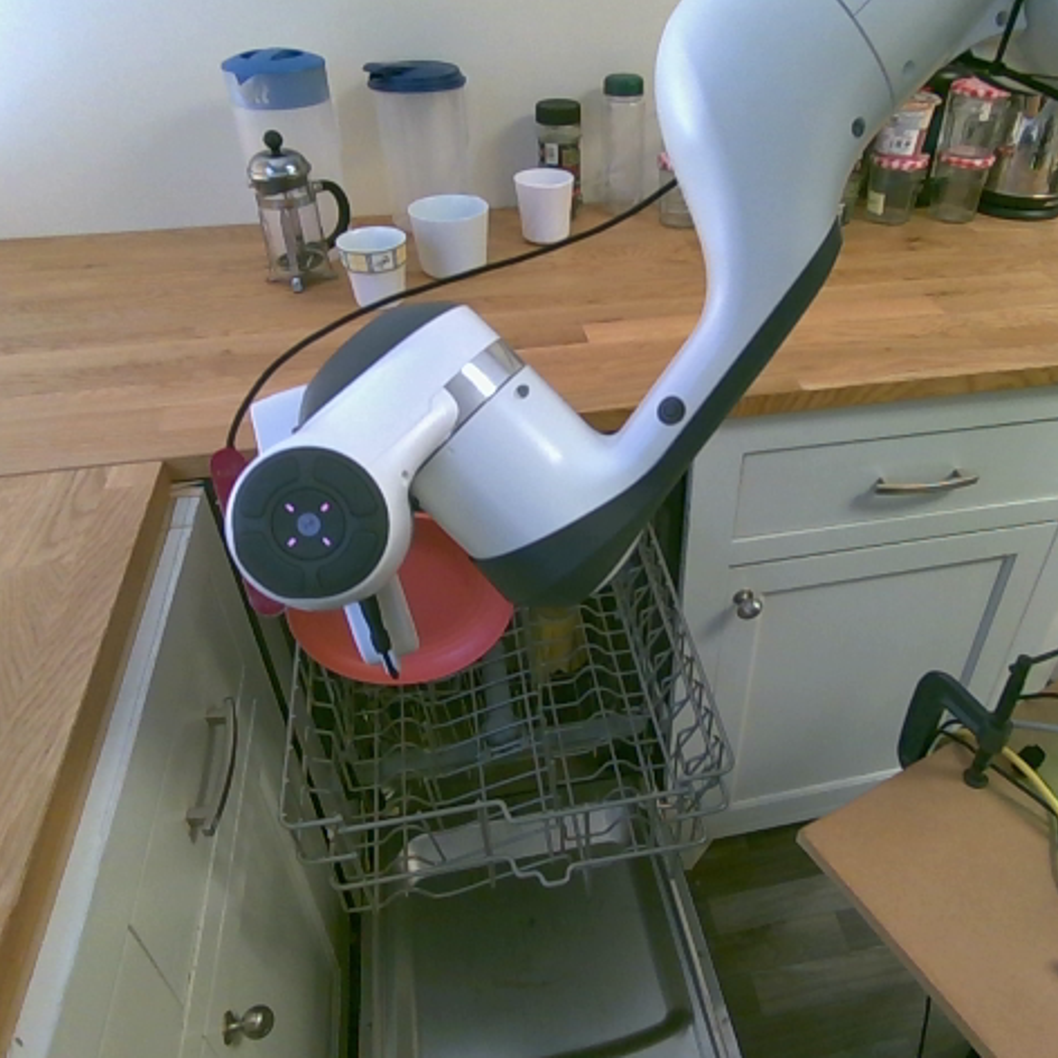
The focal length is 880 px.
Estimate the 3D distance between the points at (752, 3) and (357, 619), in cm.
40.5
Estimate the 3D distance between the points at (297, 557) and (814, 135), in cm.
28.9
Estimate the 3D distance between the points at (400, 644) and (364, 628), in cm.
3.1
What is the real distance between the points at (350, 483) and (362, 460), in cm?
1.2
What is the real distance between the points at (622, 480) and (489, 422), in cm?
7.3
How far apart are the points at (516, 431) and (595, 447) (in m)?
0.046
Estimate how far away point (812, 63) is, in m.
0.357
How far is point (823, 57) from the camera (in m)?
0.356
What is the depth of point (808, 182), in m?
0.383
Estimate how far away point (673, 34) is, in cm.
38.1
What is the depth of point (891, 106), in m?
0.382
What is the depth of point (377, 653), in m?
0.548
